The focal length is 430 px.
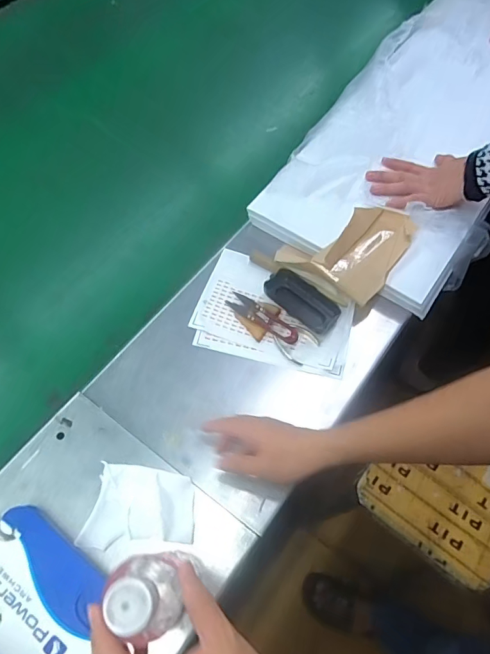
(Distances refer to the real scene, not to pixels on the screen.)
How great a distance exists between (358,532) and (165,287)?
856mm

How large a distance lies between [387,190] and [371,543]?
880 millimetres

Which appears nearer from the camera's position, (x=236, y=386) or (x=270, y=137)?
(x=236, y=386)

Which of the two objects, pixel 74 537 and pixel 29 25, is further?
pixel 29 25

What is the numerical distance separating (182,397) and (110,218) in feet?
1.195

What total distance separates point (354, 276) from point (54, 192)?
51.3 cm

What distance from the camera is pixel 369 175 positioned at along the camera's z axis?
2.335 ft

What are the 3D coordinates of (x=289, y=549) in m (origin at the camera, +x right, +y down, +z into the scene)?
(0.122, 0.608, 1.119)

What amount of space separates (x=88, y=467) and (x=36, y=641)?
0.583ft

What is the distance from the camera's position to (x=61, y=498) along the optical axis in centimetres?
49.6

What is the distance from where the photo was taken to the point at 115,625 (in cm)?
25.5

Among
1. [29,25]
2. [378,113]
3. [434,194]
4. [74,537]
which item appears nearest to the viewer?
[74,537]

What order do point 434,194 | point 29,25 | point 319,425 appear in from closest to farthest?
point 319,425 < point 434,194 < point 29,25

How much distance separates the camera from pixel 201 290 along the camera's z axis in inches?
25.26

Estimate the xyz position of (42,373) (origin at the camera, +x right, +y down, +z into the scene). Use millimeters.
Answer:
(-277, 68, 588)

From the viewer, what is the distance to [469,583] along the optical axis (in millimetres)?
631

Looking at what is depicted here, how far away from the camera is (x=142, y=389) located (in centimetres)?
55.9

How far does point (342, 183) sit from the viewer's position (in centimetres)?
69.9

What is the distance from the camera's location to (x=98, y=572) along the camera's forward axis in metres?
0.440

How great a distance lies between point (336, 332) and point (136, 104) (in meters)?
0.657

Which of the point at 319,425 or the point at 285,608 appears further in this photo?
the point at 285,608

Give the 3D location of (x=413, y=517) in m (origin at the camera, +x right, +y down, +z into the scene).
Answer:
(0.276, 0.315, 0.676)

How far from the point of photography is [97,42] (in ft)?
3.175
